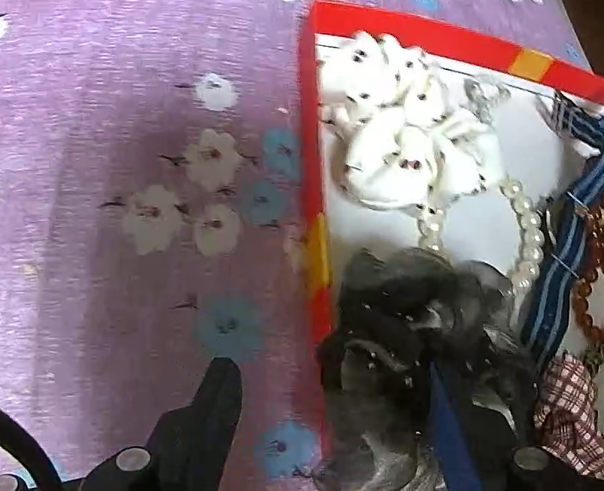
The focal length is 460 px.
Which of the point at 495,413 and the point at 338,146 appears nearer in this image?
the point at 495,413

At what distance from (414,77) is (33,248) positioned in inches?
6.69

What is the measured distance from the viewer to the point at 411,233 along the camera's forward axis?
196mm

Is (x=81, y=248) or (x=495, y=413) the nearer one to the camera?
(x=495, y=413)

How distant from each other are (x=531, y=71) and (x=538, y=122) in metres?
0.033

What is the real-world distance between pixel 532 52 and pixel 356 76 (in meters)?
0.135

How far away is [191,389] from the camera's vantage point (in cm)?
15.3

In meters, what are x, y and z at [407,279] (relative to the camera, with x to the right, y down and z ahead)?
(0.033, 0.011, 0.142)

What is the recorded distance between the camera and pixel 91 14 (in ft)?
0.640

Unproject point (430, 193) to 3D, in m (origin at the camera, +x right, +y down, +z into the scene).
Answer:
(0.049, -0.020, 0.172)

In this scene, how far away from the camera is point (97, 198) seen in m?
0.167

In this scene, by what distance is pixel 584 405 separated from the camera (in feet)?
0.435

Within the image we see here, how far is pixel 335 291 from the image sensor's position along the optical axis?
178mm

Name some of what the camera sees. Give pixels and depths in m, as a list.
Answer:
- purple floral cloth (37,123): 0.169 m

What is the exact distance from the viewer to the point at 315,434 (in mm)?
159

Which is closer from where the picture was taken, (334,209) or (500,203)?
(334,209)

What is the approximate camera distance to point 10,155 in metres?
0.161

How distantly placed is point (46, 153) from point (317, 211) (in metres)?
0.114
